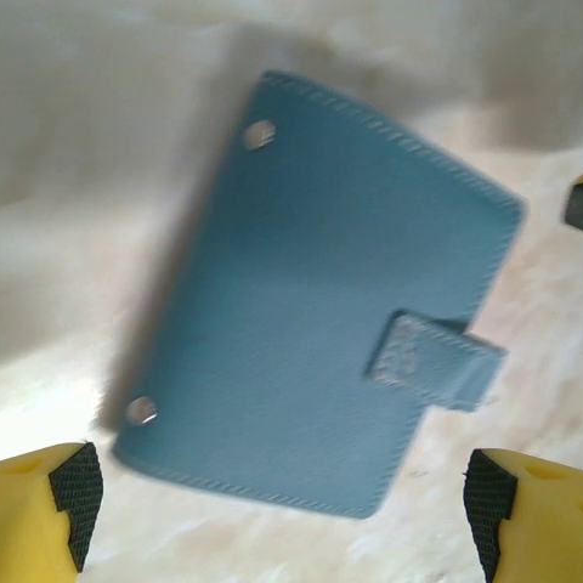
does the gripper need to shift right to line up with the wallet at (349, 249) Yes
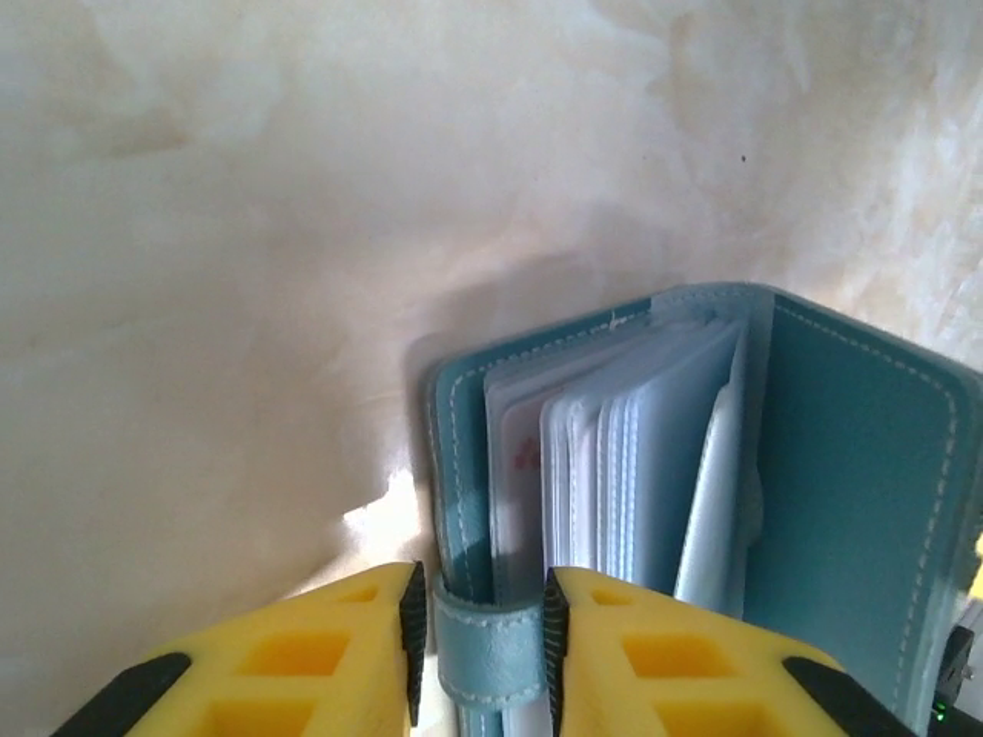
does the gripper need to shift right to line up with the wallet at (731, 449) Yes
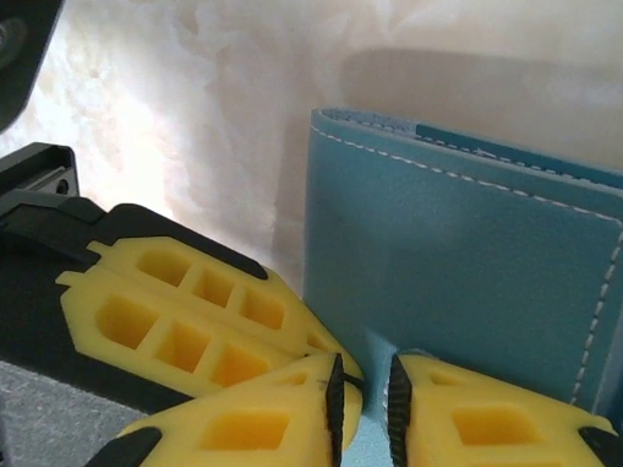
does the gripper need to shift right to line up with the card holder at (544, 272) Yes
